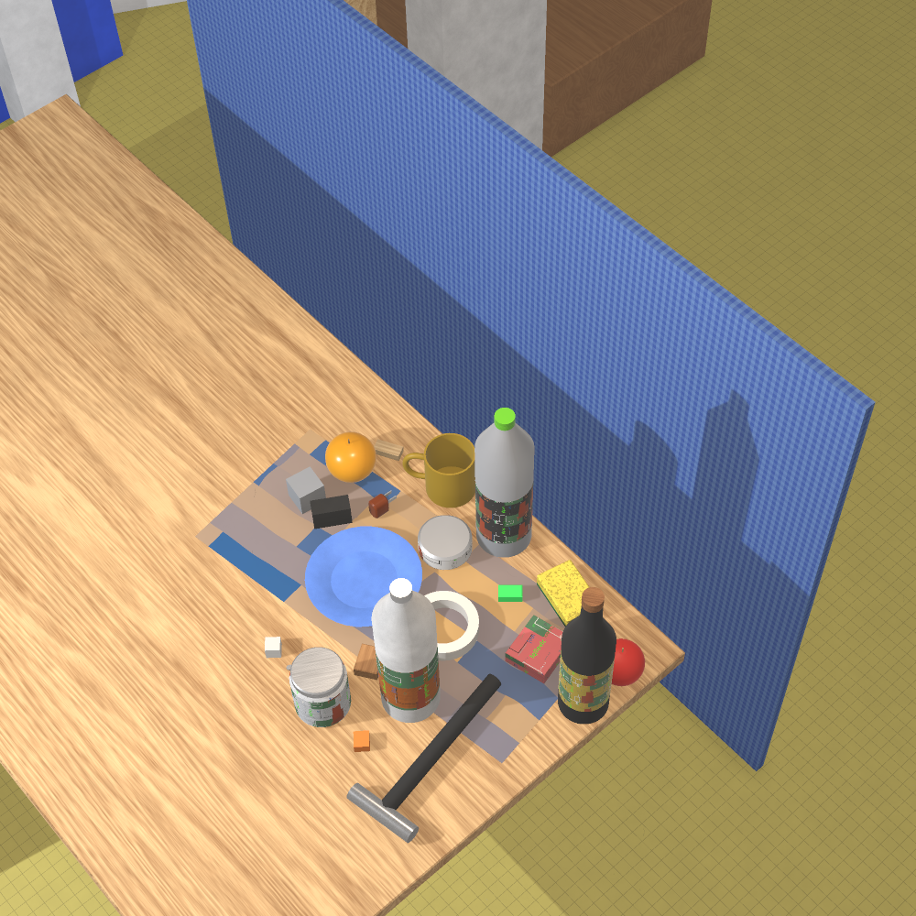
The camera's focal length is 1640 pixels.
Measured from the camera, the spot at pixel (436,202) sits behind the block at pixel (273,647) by 0.49 m.
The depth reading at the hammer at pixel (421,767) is 2.34 m.
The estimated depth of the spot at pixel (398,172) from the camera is 3.00 m.
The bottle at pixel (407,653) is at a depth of 2.24 m.
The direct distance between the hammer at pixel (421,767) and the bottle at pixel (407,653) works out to 0.20 m.
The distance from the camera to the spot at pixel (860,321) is 3.95 m.
